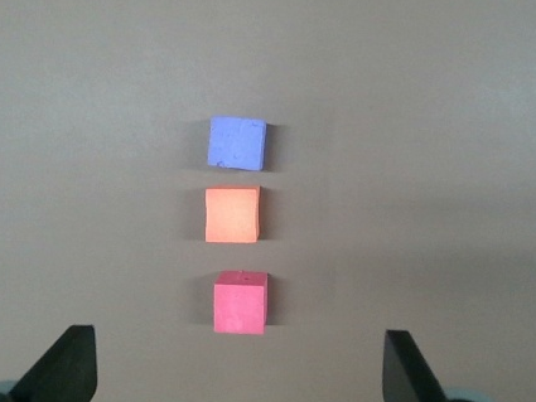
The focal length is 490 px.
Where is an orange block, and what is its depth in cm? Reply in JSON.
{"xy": [232, 206], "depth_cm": 56.9}
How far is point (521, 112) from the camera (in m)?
0.607
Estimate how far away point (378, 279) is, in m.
0.626
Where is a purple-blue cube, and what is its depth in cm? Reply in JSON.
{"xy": [237, 136], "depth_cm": 56.7}
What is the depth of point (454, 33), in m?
0.605
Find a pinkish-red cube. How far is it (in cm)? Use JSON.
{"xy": [240, 290], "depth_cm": 57.6}
